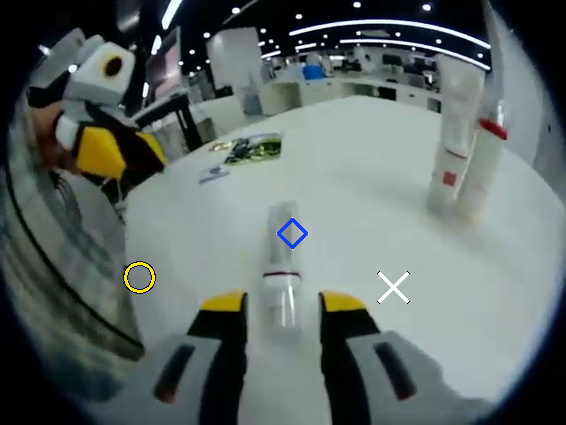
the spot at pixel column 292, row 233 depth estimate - 15.0 centimeters
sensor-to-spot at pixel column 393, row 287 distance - 12.5 centimeters
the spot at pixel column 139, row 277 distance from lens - 16.6 centimeters
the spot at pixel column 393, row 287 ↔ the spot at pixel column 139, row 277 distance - 27.2 centimeters
